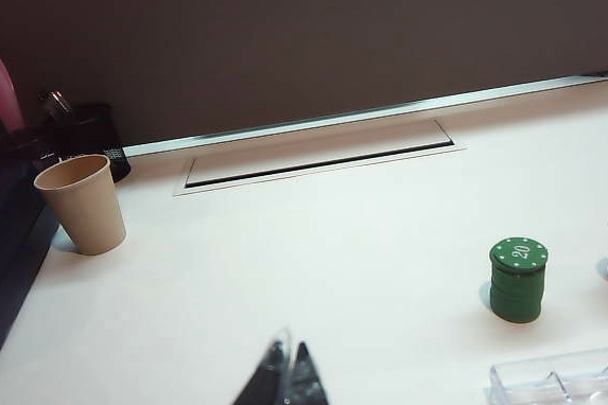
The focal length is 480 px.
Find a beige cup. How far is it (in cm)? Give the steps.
Location: (76, 186)
Edges: (64, 161), (118, 243)
Size in the image = sqrt((118 - 64)**2 + (243 - 161)**2) = 98 px
Real size ~ 10.8 cm
Distance from the camera = focal length * real size / size in the image = 480 * 10.8 / 98 = 52.9 cm
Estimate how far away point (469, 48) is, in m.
0.72
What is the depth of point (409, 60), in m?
0.72
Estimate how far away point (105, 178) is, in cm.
51.1
